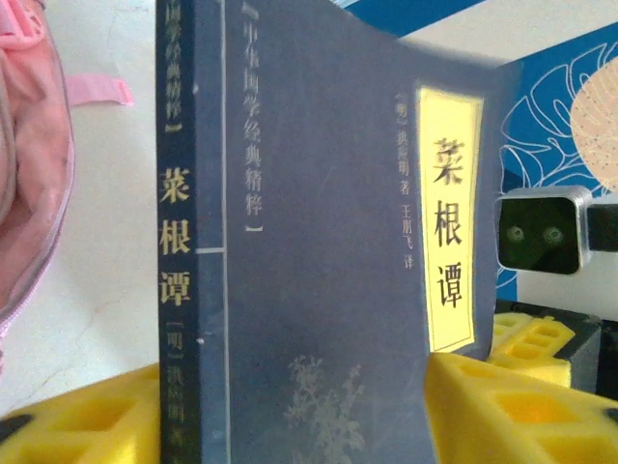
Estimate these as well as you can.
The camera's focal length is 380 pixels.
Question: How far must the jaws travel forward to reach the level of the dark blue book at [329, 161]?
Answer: Around 2.5cm to go.

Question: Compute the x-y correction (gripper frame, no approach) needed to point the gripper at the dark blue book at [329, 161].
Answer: The in-plane displacement from the gripper axis to the dark blue book at [329, 161] amounts to 0.3cm to the right and 4.6cm up.

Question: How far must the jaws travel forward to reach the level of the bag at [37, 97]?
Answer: Around 18.6cm to go.

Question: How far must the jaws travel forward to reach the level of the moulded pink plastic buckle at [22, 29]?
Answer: Around 21.0cm to go.

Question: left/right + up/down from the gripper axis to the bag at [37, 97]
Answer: To center the bag at [37, 97] on the tool axis, the gripper moves 17.9cm to the left and 4.5cm up.

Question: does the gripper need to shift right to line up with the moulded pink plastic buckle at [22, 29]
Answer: nope

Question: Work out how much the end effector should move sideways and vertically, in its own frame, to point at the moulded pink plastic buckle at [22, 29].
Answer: Move the gripper 19.2cm to the left and 8.4cm up.

